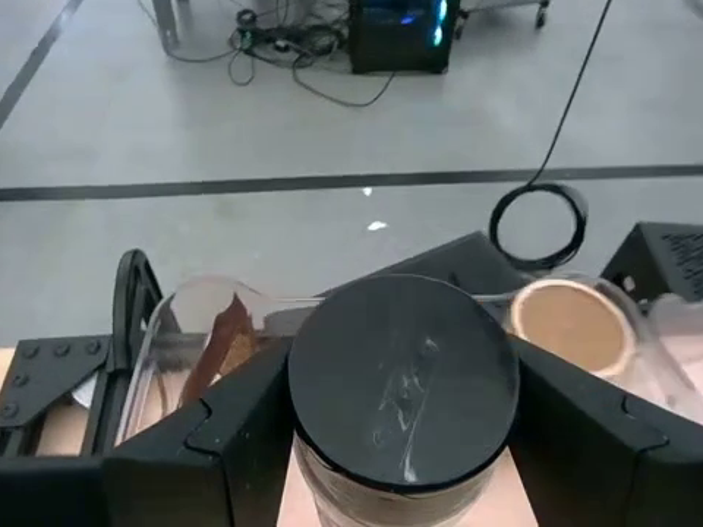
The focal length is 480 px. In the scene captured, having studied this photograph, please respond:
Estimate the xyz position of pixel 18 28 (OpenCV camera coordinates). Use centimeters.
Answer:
(-167.2, -117.9, 235.0)

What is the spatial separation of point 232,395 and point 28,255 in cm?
169.8

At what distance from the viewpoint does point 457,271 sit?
85.0 cm

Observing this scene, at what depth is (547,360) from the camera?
8.9 cm

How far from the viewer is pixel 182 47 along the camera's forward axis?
7.563 feet

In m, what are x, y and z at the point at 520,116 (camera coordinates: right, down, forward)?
(0.736, -0.640, 2.072)

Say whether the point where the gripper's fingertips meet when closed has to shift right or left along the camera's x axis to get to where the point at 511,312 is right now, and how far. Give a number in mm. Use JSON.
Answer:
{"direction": "right", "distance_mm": 69}

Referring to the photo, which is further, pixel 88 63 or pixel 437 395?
pixel 88 63

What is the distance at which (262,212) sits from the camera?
1621mm

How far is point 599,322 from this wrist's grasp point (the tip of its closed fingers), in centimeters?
16.7

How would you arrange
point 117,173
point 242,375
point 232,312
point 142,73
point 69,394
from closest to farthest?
point 242,375 → point 232,312 → point 69,394 → point 117,173 → point 142,73

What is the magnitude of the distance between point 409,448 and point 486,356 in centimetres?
2.3

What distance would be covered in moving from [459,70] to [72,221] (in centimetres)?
180.1

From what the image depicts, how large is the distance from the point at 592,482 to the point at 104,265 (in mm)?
1591

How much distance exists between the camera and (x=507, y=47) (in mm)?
2465

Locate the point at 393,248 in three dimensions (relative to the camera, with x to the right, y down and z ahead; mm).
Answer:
(135, -49, 1547)

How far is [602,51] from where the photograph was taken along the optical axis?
249.0 cm

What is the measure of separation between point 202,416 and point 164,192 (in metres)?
1.739

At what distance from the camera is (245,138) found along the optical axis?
1.879m

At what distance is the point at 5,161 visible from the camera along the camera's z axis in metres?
1.727

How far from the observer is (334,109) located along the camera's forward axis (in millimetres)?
2033

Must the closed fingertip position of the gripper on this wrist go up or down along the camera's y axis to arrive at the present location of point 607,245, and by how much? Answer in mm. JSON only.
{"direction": "up", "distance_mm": 82}

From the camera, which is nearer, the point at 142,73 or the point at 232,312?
the point at 232,312

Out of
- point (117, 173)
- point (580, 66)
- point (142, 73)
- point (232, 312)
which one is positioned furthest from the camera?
point (580, 66)

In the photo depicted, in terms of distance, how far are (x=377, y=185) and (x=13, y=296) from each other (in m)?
1.203

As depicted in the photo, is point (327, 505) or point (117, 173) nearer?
point (327, 505)

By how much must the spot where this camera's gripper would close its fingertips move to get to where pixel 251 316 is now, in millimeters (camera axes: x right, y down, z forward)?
(-58, 6, 123)
